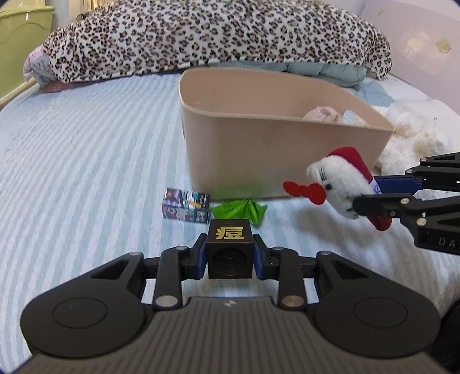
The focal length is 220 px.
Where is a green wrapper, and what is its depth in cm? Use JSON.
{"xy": [240, 211], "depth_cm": 23.5}
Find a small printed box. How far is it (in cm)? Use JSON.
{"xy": [185, 208], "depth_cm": 21.9}
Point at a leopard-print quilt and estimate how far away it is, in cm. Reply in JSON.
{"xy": [216, 37], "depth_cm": 56.2}
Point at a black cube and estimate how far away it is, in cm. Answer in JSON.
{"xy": [229, 247], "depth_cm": 12.5}
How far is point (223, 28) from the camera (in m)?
0.544
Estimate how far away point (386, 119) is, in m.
0.253
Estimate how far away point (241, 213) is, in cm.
23.6
